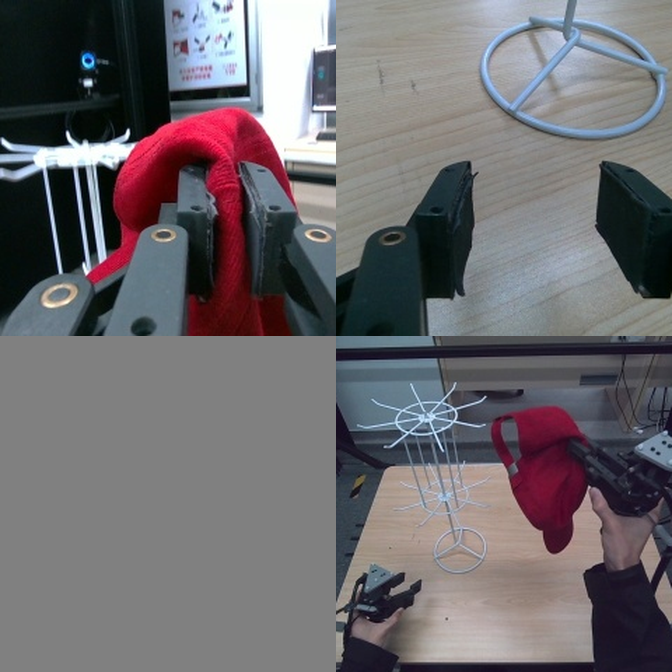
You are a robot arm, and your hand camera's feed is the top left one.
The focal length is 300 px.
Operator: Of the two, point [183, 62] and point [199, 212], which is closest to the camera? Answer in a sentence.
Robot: It's point [199, 212].
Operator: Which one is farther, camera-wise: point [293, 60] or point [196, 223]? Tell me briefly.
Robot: Looks like point [293, 60].
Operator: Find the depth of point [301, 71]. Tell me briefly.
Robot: Maybe 4.9 ft.
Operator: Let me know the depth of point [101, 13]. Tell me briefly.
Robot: Approximately 4.9 ft.
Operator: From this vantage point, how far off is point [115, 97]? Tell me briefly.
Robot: 5.1 ft.
